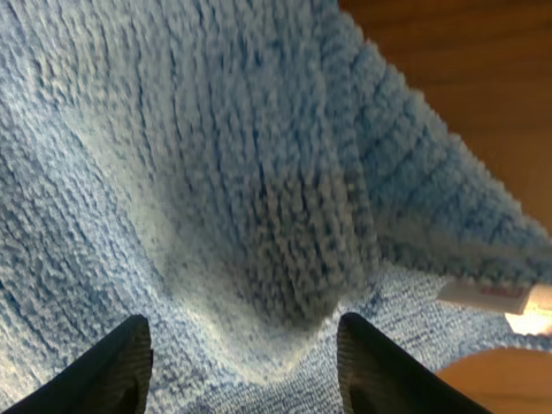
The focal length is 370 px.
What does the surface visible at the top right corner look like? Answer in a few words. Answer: Brown, wood-like surface
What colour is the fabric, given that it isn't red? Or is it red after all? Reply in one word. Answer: Blue
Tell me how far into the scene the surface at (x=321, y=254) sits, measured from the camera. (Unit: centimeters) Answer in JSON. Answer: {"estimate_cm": 10.8}
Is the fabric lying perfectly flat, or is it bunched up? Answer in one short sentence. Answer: It is bunched up, with a raised fold between the gripper's fingers.
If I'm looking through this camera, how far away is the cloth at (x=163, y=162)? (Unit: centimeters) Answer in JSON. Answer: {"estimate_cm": 10.4}
